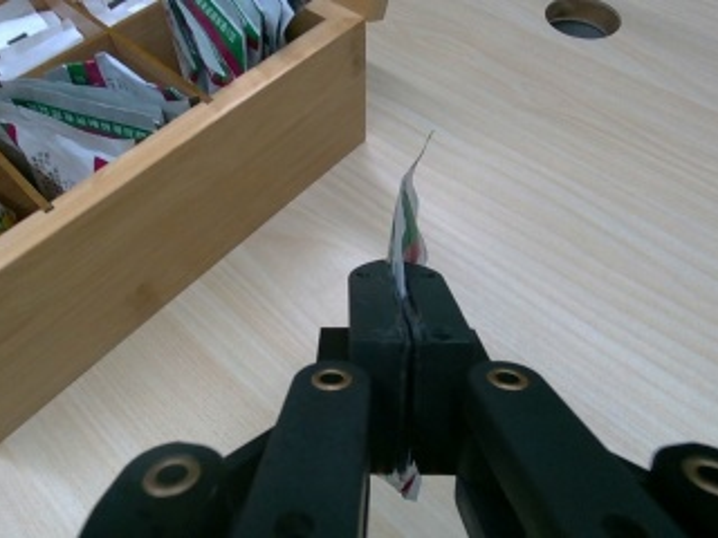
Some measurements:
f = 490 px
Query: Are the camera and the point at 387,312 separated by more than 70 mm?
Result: yes
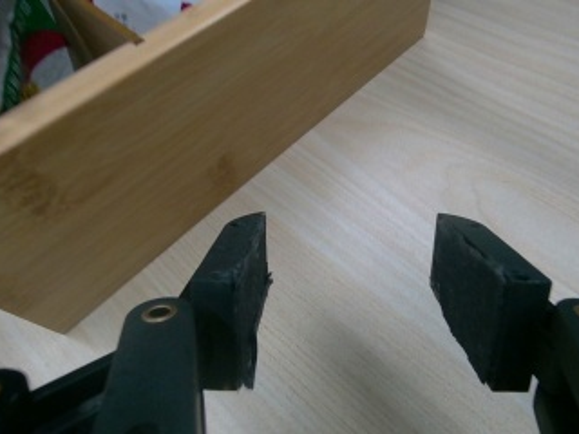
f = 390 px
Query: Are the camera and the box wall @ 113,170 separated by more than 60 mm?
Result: yes
